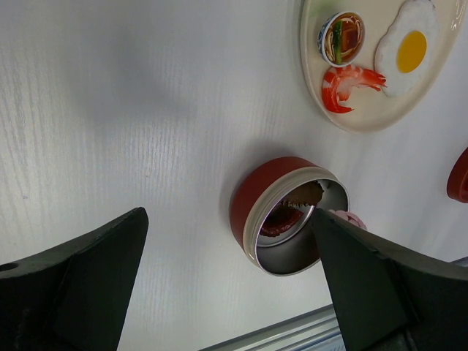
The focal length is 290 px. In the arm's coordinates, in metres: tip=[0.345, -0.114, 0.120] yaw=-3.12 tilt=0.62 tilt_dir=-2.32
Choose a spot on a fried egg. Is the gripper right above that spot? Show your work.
Fried egg: pixel (405, 49)
Where the gripper would land: (174, 151)
Gap right in the picture ≈ 0.237 m
Gap up in the picture ≈ 0.080 m
Picture right, in the arm's axes = (cos(yaw), sin(yaw)) = (cos(-3.12), sin(-3.12)) = (-1.000, -0.022)
Picture up, in the arm's axes = (-sin(yaw), cos(yaw)) = (0.022, -1.000)
Move = gap right * picture right + gap up * picture up = 0.237 * (-1.000, -0.022) + 0.080 * (0.022, -1.000) = (-0.235, -0.085) m
Target = tip + move = (0.345, -0.114) + (-0.235, -0.085) = (0.110, -0.199) m
Length of the move = sqrt((-0.235)^2 + (-0.085)^2) = 0.250 m
Lined up (within 0.02 m)? 0.250 >= 0.02, so no
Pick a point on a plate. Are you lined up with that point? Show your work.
Plate: pixel (376, 111)
Where the gripper would land: (174, 151)
Gap right in the picture ≈ 0.226 m
Gap up in the picture ≈ 0.016 m
Picture right, in the arm's axes = (cos(yaw), sin(yaw)) = (cos(-3.12), sin(-3.12)) = (-1.000, -0.022)
Picture up, in the arm's axes = (-sin(yaw), cos(yaw)) = (0.022, -1.000)
Move = gap right * picture right + gap up * picture up = 0.226 * (-1.000, -0.022) + 0.016 * (0.022, -1.000) = (-0.226, -0.021) m
Target = tip + move = (0.345, -0.114) + (-0.226, -0.021) = (0.119, -0.135) m
Length of the move = sqrt((-0.226)^2 + (-0.021)^2) = 0.227 m
Lined up (within 0.02 m)? 0.227 >= 0.02, so no
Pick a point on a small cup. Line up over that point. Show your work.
Small cup: pixel (327, 28)
Where the gripper would land: (174, 151)
Gap right in the picture ≈ 0.122 m
Gap up in the picture ≈ 0.093 m
Picture right, in the arm's axes = (cos(yaw), sin(yaw)) = (cos(-3.12), sin(-3.12)) = (-1.000, -0.022)
Picture up, in the arm's axes = (-sin(yaw), cos(yaw)) = (0.022, -1.000)
Move = gap right * picture right + gap up * picture up = 0.122 * (-1.000, -0.022) + 0.093 * (0.022, -1.000) = (-0.120, -0.096) m
Target = tip + move = (0.345, -0.114) + (-0.120, -0.096) = (0.225, -0.210) m
Length of the move = sqrt((-0.120)^2 + (-0.096)^2) = 0.154 m
Lined up to begin with (within 0.02 m)? 0.154 >= 0.02, so no
